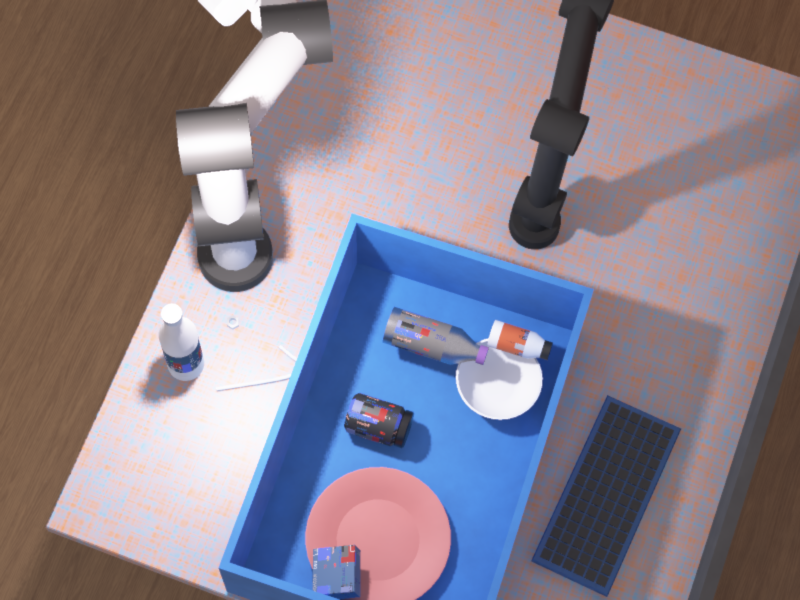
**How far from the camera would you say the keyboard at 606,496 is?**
2.82 m.

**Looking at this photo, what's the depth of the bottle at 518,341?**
2.83 m.

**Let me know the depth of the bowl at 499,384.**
2.89 m.

